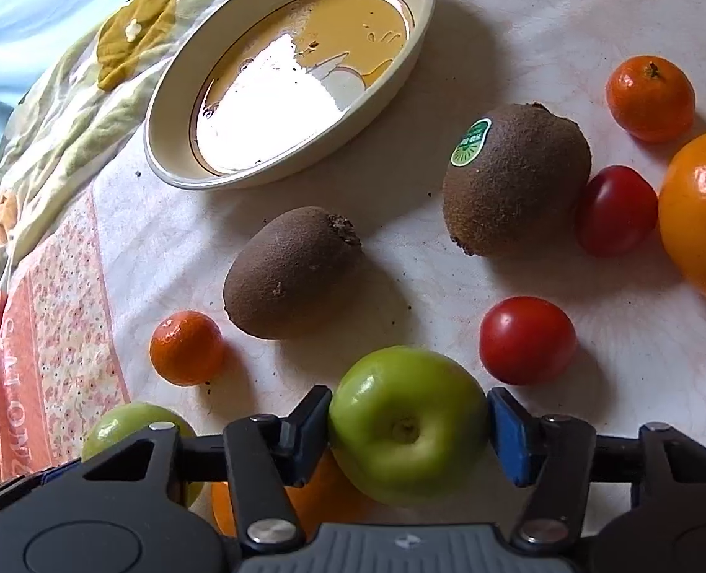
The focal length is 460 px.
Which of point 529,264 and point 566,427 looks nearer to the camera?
point 566,427

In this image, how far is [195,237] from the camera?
0.864 ft

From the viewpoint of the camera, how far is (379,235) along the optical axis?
8.18 inches

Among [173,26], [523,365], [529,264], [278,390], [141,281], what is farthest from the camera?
[173,26]

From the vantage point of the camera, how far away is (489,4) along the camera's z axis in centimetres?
22.7

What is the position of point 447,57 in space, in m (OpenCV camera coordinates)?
(0.048, -0.125, 0.226)

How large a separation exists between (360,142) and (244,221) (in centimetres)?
7.6

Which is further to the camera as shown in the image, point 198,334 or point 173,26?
point 173,26

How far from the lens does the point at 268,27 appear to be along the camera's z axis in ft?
0.98

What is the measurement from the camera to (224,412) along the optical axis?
0.22m

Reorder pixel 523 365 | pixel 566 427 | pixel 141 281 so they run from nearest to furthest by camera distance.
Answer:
pixel 566 427 → pixel 523 365 → pixel 141 281

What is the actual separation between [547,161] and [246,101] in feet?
0.67

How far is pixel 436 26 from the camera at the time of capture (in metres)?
0.24

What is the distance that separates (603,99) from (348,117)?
0.12m

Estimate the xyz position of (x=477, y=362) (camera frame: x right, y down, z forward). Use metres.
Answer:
(0.047, 0.029, 0.170)

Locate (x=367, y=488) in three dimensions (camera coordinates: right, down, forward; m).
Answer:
(0.003, 0.056, 0.121)

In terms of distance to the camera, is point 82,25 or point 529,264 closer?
point 529,264

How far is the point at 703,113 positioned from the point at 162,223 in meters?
0.31

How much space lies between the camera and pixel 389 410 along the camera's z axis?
0.385 feet

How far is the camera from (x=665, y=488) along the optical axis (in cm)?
5.8

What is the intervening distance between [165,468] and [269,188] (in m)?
0.19

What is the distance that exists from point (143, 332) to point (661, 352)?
26.7 cm

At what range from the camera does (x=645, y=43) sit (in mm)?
177
